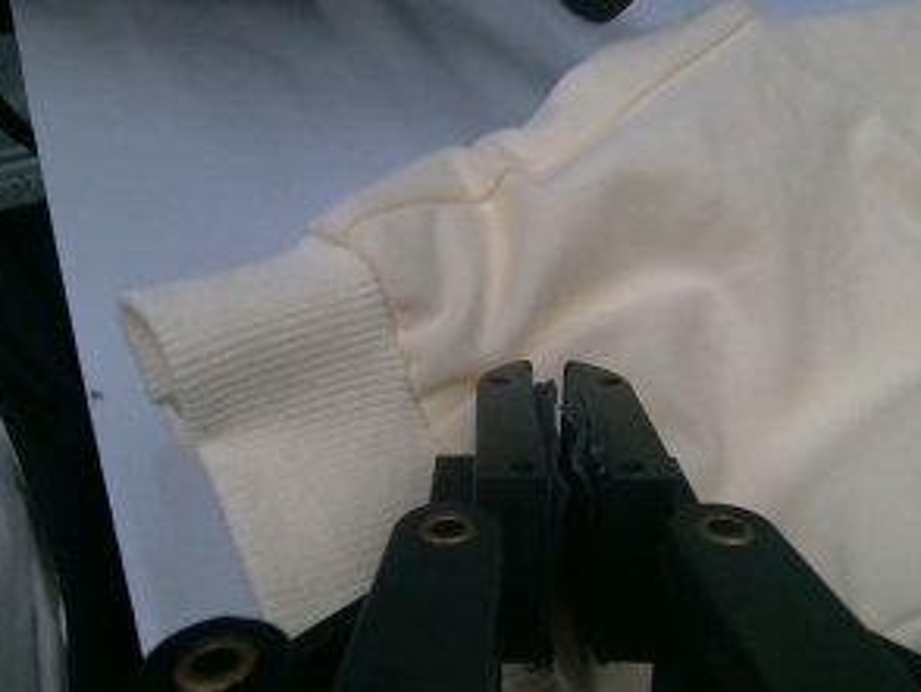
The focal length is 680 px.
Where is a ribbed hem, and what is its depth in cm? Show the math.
Pixel: (264, 339)
Edge pixels: (205, 466), (407, 389)
Span in the image = sqrt((407 - 205)**2 + (466 - 389)**2) = 216 px
True span ~ 3.7 cm
Distance from the camera = focal length * true span / span in the image = 680 * 3.7 / 216 = 11.6 cm
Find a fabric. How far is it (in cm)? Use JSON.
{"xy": [806, 214], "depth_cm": 16.6}
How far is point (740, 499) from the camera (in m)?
0.127
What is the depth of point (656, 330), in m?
0.142
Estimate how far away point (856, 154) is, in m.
0.177
